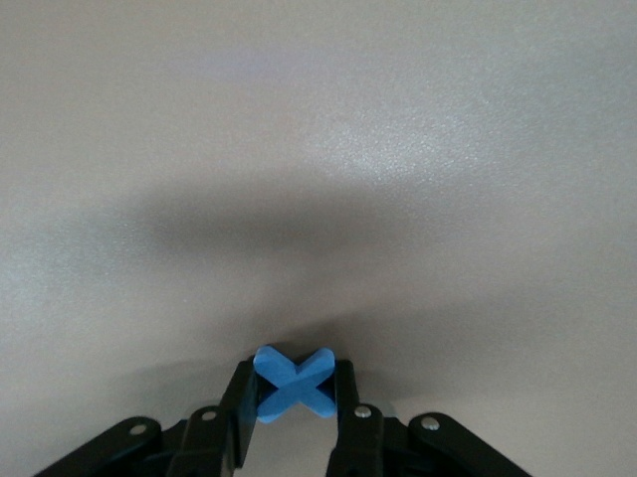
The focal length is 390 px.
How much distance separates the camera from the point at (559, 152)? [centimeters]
13.9
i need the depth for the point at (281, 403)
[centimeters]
14.5
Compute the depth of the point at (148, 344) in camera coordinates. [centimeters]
15.7
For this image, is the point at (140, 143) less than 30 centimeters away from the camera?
yes
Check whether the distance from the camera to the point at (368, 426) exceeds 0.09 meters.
yes
